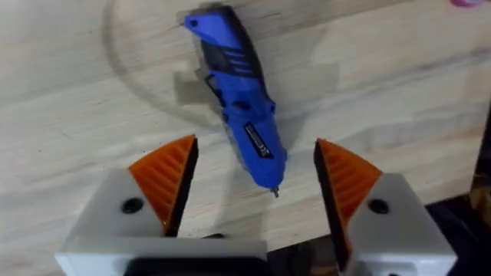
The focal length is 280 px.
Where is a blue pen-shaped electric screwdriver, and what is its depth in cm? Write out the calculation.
Pixel: (234, 80)
Endpoints: (222, 109), (266, 93)
Span in the image = √((266 − 222)² + (109 − 93)²) = 47 px
Real span ≈ 4.6 cm
Distance from the camera = focal length × real span / span in the image = 280 × 4.6 / 47 = 27.4 cm
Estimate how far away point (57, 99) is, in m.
0.274
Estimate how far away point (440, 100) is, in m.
0.362
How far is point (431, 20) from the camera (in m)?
0.312
